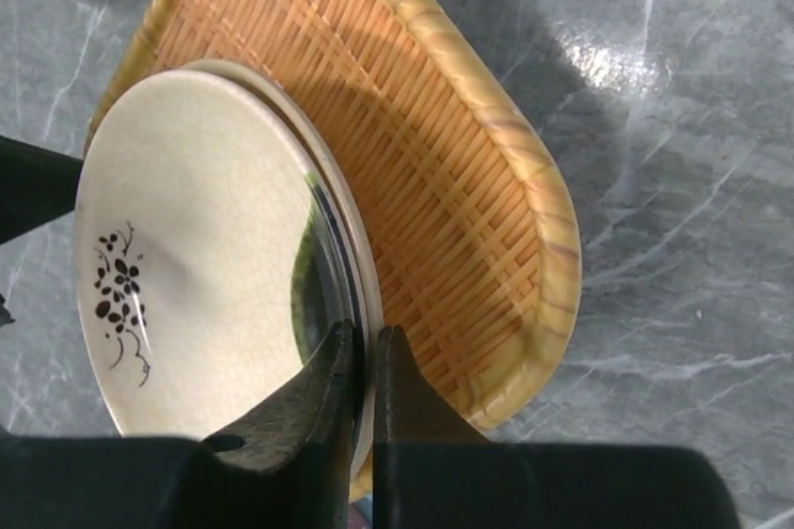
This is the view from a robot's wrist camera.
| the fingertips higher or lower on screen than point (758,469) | higher |
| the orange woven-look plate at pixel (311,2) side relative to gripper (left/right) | left |
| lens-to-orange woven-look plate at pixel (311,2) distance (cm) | 18.9 |
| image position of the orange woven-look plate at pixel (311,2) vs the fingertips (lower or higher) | higher |
